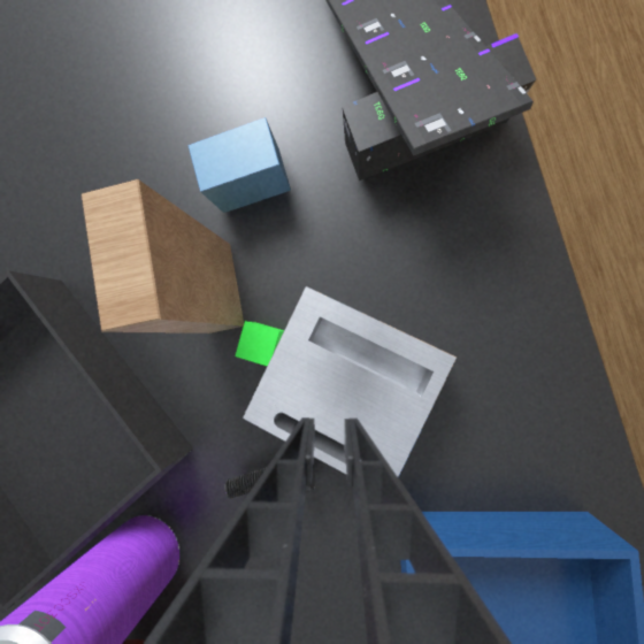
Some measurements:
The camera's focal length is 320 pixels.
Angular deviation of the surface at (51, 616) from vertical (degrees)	0
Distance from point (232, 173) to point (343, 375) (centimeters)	18
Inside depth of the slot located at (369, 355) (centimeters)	2
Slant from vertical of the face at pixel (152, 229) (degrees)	1
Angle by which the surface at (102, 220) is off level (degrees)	0
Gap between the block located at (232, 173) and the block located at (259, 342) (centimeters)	11
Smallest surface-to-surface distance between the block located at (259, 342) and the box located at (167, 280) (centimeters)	1
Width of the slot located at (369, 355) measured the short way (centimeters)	2
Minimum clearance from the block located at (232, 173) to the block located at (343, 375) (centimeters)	10
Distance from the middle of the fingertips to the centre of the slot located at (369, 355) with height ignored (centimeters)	3
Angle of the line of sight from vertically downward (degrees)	7
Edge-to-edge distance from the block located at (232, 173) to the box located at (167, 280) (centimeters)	3
